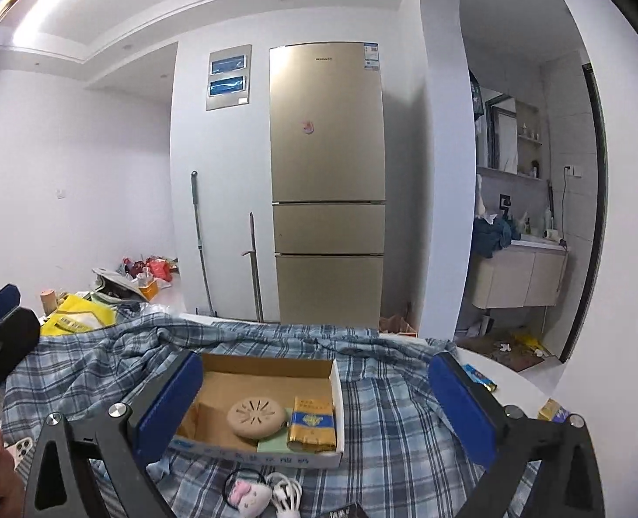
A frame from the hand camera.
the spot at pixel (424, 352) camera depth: 40.9cm
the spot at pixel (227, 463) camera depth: 24.1cm
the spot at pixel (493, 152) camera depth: 148.5cm
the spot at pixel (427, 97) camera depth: 113.9cm
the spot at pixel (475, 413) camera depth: 6.4cm
